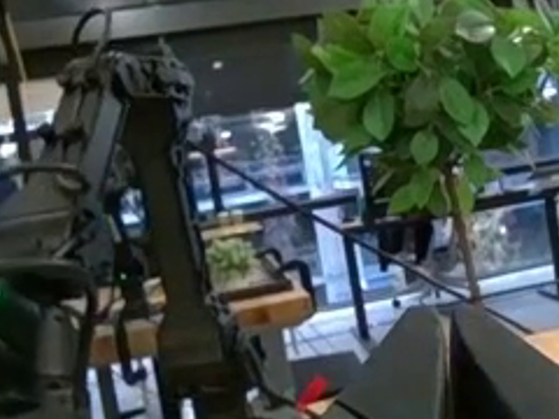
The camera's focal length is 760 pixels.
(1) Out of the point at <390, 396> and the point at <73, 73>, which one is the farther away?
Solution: The point at <73, 73>.
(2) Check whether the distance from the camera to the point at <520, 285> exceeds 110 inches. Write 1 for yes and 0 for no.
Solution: 1
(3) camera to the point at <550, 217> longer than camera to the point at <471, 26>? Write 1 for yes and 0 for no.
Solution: 1
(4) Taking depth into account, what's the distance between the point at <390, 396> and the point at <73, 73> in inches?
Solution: It comes to 23.1 inches.
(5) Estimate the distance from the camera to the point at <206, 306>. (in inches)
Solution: Somewhere near 28.4 inches.
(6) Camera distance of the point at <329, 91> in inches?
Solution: It's about 22.7 inches away.
